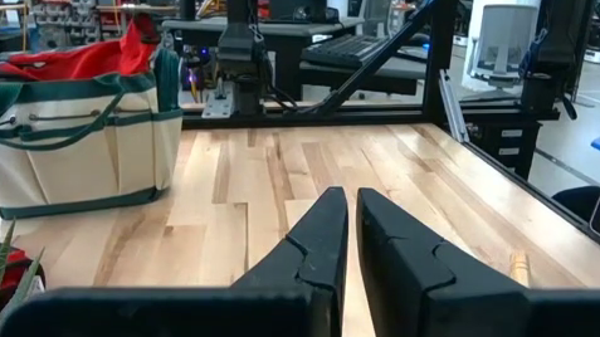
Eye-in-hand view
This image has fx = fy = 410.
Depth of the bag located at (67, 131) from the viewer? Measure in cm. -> Roughly 37.2 cm.
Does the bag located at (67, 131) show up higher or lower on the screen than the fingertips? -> Higher.
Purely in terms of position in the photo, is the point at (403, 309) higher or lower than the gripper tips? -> Lower.
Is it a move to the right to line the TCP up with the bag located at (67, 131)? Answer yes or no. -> no
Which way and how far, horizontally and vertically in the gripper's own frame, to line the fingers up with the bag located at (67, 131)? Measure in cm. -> Left 24.0 cm, down 7.0 cm.
